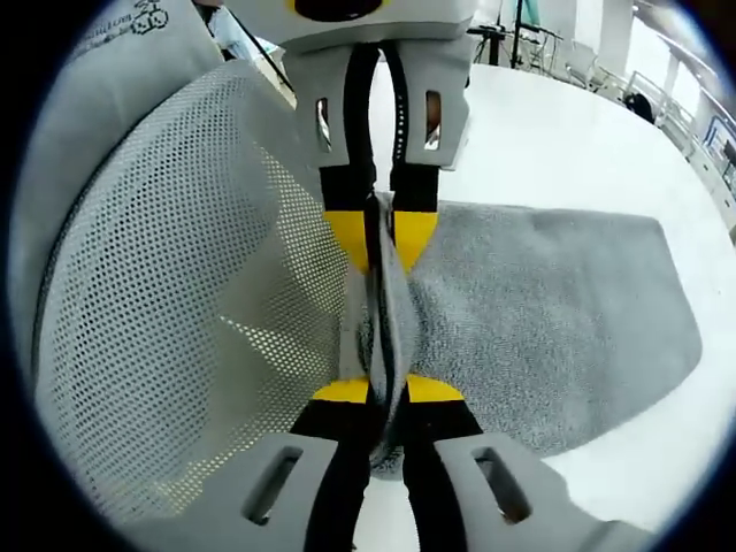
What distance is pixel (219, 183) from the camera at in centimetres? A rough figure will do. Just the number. 12
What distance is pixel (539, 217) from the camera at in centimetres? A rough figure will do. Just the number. 17
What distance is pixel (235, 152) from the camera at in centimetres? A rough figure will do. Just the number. 13
